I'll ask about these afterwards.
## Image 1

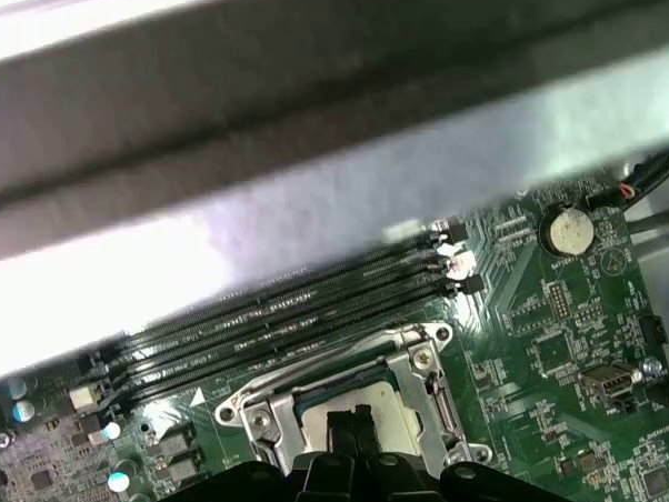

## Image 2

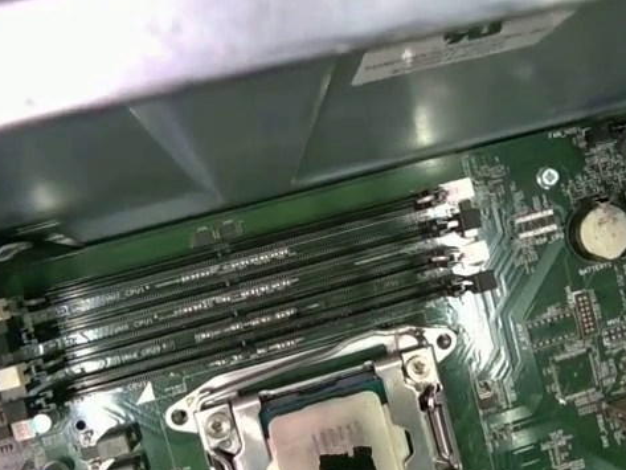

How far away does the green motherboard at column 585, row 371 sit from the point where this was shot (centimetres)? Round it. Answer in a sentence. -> The range from the camera to the green motherboard at column 585, row 371 is 19 centimeters.
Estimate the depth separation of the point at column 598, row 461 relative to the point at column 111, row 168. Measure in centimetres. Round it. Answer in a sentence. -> Along the optical axis, the point at column 598, row 461 is offset behind the point at column 111, row 168 by 9 centimeters.
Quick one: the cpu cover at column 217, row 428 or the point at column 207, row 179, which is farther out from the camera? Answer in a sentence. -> Ranking the point at column 207, row 179 and the cpu cover at column 217, row 428 by depth, the farther comes out as the cpu cover at column 217, row 428.
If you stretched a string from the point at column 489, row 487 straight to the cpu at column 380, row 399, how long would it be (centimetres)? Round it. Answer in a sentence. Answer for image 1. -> The distance from the point at column 489, row 487 to the cpu at column 380, row 399 is 8 centimeters.
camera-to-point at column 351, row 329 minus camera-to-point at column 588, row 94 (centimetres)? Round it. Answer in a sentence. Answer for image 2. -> Measured from the camera, the point at column 351, row 329 sits behind the point at column 588, row 94 by 3 centimeters.
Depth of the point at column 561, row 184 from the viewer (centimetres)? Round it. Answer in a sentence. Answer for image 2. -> The point at column 561, row 184 sits 19 centimeters from the camera.
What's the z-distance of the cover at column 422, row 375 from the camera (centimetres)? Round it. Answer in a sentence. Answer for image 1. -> Looking through the camera, the cover at column 422, row 375 is about 18 centimeters away.
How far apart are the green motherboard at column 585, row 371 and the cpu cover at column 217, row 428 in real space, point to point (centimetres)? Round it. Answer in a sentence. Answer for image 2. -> Between the green motherboard at column 585, row 371 and the cpu cover at column 217, row 428, the distance is 13 centimeters.
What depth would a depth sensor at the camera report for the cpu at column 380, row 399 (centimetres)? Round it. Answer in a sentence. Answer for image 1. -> The cpu at column 380, row 399 has a depth from the camera of 17 centimeters.
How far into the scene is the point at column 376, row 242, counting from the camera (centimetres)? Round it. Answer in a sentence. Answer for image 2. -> From the look of it, the point at column 376, row 242 is 18 centimeters from the camera.
